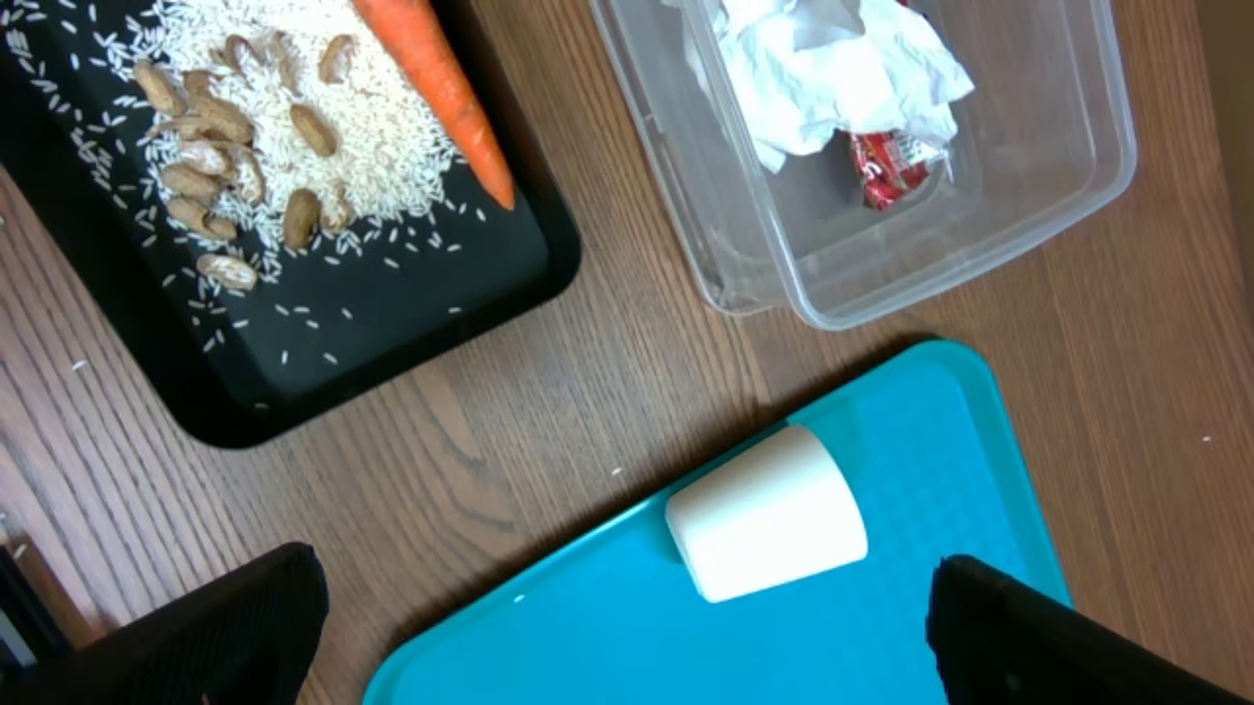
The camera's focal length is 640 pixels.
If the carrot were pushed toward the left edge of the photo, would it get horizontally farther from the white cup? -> yes
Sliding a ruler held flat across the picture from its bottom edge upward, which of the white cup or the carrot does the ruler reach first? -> the white cup
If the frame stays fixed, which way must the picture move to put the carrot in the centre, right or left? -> right
